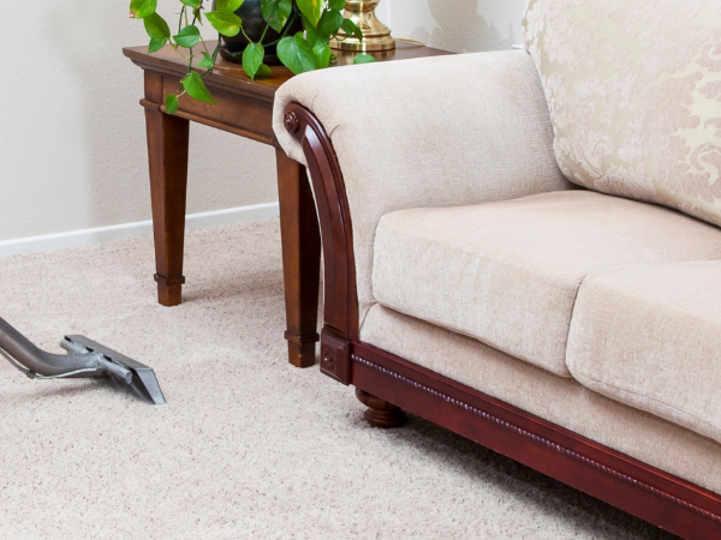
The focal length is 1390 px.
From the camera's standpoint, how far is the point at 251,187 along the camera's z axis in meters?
3.71

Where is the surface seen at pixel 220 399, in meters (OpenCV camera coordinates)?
(-0.24, 0.22, 2.38)

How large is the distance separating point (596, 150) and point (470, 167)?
0.19 meters

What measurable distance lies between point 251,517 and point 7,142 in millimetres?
1682

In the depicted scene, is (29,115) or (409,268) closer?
(409,268)

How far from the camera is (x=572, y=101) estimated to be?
215cm

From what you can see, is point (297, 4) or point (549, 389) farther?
point (297, 4)

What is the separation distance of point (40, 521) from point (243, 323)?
3.25ft

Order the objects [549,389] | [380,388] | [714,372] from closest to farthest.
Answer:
[714,372]
[549,389]
[380,388]

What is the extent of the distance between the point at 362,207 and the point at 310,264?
0.51m

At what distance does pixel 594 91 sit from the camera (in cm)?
212

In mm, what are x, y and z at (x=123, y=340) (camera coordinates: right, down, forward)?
(-464, 137, 2711)

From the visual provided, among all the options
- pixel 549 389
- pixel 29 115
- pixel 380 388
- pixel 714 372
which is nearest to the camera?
pixel 714 372

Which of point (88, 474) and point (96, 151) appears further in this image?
point (96, 151)

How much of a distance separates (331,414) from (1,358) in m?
0.69

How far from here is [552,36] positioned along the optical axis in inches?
87.2

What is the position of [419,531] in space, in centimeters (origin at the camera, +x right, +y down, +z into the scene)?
(8, 35, 187)

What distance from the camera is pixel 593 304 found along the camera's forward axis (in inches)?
66.1

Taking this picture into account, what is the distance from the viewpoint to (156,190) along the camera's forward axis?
9.53ft

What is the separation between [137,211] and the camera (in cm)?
353

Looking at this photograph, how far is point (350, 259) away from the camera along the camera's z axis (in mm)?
2108

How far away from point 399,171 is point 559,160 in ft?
1.04

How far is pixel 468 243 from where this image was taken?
189cm
